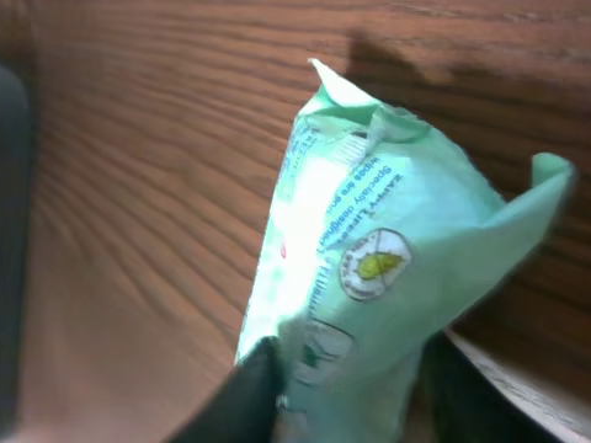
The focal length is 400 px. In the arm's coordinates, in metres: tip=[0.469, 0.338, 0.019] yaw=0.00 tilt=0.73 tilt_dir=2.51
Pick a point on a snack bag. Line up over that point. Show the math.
Snack bag: at (397, 239)
Going straight down, the gripper lands at: (341, 366)
Offset right in the picture: about 0.020 m
Offset up in the picture: about 0.032 m
Picture right, in the arm's axes = (cos(yaw), sin(yaw)) = (cos(0.00), sin(0.00)) = (1.000, 0.000)
Picture up, in the arm's axes = (-sin(yaw), cos(yaw)) = (0.000, 1.000)
Move = offset right * picture right + offset up * picture up = 0.020 * (1.000, 0.000) + 0.032 * (0.000, 1.000) = (0.020, 0.032) m
Target = tip + move = (0.469, 0.338) + (0.020, 0.032) = (0.489, 0.370) m
Distance to move = sqrt(0.020^2 + 0.032^2) = 0.038 m
Lined up already (within 0.02 m)? 0.038 >= 0.02, so no
